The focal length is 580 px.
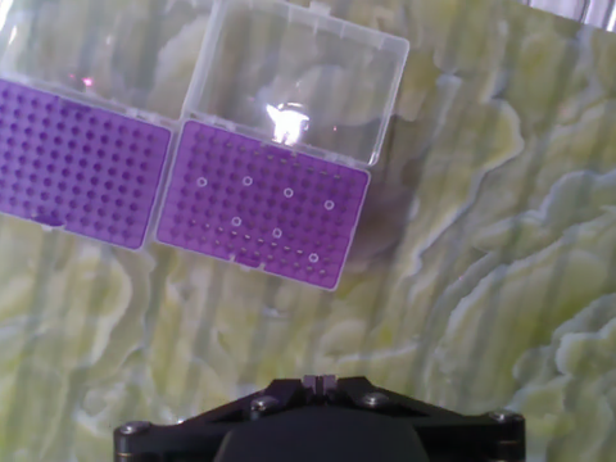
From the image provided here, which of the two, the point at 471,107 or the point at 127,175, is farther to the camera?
the point at 471,107

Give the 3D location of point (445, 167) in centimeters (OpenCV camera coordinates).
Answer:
(9.7, -4.5, 40.3)

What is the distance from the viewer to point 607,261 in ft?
1.352

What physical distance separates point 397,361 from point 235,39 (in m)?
0.254

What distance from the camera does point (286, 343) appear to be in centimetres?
42.4

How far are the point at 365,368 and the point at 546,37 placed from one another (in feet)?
0.867

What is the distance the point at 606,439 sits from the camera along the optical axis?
0.432m

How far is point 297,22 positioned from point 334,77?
1.72 inches

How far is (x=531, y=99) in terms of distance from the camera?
1.296 feet

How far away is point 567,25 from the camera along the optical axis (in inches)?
15.26

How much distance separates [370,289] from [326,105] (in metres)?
0.134

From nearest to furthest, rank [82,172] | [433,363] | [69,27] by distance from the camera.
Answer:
[82,172] → [69,27] → [433,363]

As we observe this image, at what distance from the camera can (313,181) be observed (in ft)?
1.188

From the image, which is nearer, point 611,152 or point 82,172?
point 82,172

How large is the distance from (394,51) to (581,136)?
0.144 metres

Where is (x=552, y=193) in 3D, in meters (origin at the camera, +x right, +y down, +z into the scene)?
(0.173, -0.027, 0.405)

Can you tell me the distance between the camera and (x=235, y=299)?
0.419 metres

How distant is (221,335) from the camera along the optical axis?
423mm

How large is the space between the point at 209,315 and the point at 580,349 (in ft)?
0.895

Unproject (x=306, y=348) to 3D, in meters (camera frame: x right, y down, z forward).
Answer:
(-0.001, 0.086, 0.424)

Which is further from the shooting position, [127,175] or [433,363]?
[433,363]

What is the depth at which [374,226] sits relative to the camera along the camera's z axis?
0.409 metres

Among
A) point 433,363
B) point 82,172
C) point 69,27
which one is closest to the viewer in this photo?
point 82,172
